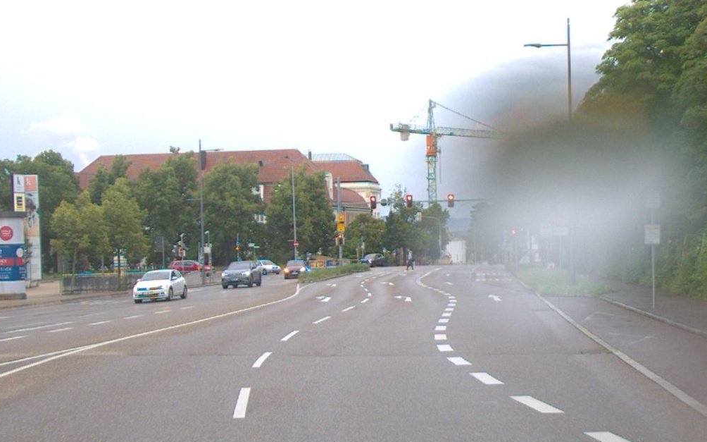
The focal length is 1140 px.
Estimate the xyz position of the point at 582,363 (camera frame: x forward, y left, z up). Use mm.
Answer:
(16867, -3442, -2045)

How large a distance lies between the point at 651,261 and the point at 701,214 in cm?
1062

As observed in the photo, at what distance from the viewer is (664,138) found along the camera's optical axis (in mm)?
41676

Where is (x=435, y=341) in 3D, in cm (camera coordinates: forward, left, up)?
(2214, -160, -224)

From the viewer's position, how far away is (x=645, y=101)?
147ft

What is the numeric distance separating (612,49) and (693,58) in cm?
331

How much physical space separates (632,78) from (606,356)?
28459mm

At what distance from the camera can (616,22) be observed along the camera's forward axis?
4650cm

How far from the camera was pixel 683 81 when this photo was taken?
43.1 metres

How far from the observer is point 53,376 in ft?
53.5

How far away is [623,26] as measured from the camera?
46.1 meters

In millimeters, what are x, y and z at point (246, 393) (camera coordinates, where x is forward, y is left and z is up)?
(13856, 1283, -1981)

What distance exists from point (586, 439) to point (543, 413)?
175 centimetres

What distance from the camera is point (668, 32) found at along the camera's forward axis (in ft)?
148

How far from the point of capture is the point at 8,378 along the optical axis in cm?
1602

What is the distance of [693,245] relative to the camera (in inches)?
1605
